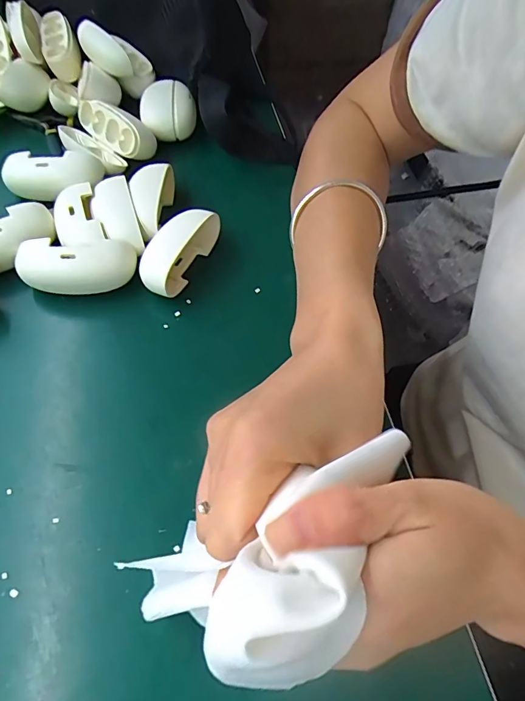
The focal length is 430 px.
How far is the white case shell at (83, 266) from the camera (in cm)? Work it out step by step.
Edges: (14, 266), (136, 267)
True size ≈ 7.4 cm
Size in pixels = √((136 − 14)² + (267 − 266)²) = 122 px
Distance = focal length × true size ÷ size in pixels = 430 × 7.4 ÷ 122 = 26.1 cm
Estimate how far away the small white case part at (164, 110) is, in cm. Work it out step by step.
Edges: (168, 79), (168, 142)
True size ≈ 5.2 cm
Size in pixels = 142 − 79 = 63 px
Distance = focal length × true size ÷ size in pixels = 430 × 5.2 ÷ 63 = 35.5 cm
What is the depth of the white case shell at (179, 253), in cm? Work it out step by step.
Edges: (210, 211), (150, 292)
True size ≈ 6.5 cm
Size in pixels = √((210 − 150)² + (292 − 211)²) = 101 px
Distance = focal length × true size ÷ size in pixels = 430 × 6.5 ÷ 101 = 27.7 cm
